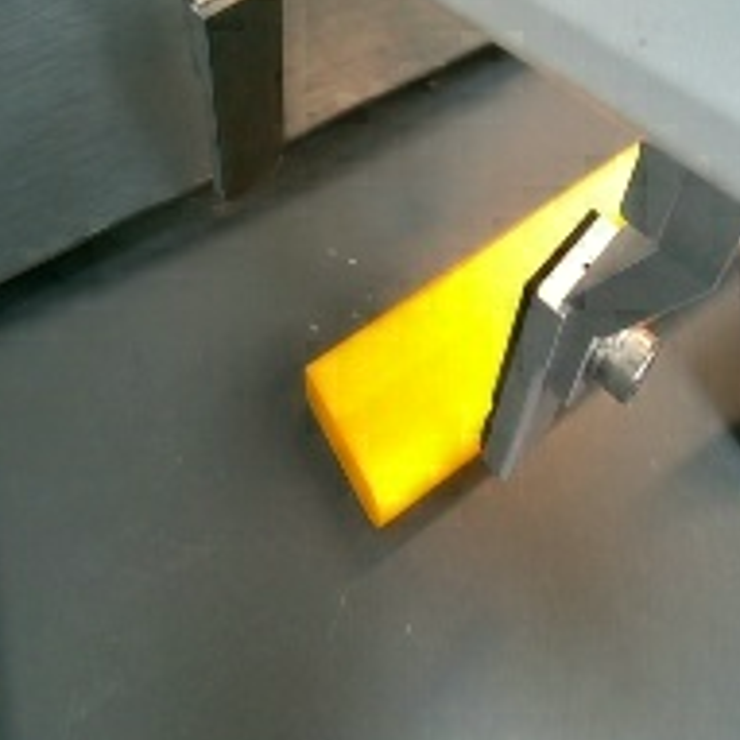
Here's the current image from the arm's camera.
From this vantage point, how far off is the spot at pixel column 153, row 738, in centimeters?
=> 13.9 centimeters
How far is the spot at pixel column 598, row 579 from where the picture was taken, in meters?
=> 0.160 meters
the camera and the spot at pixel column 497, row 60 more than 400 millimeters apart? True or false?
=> false
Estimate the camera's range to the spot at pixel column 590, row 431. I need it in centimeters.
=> 18.0 centimeters
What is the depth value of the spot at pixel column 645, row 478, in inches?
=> 6.8 inches
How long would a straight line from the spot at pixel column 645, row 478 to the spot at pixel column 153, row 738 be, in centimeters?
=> 14.0 centimeters
